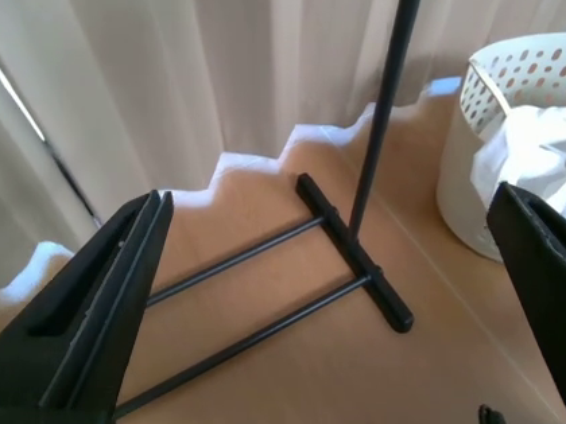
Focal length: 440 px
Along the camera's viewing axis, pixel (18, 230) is 0.84 m out.
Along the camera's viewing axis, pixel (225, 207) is 1.00 m out.
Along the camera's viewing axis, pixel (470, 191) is 0.82 m out.
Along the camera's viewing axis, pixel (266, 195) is 1.02 m out.
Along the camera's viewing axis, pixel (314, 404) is 0.76 m out.
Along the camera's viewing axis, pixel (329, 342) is 0.82 m out.
